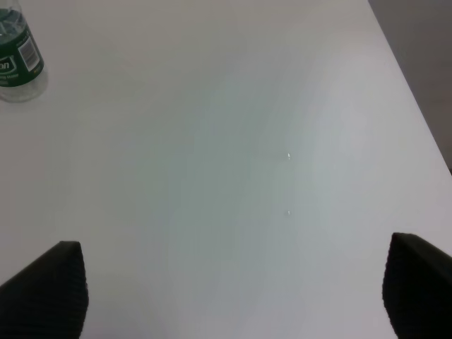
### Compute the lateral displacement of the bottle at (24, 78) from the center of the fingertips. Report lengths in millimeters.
left by 208 mm

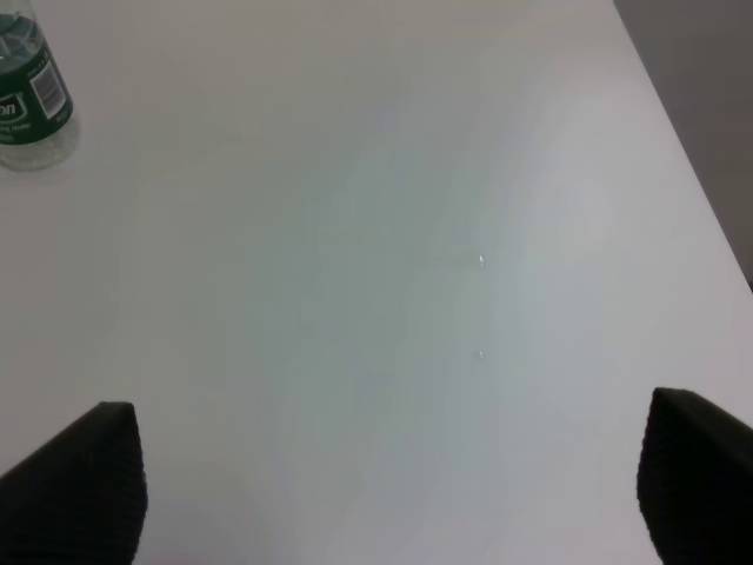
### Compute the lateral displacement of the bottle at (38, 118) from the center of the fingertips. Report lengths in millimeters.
left by 206 mm

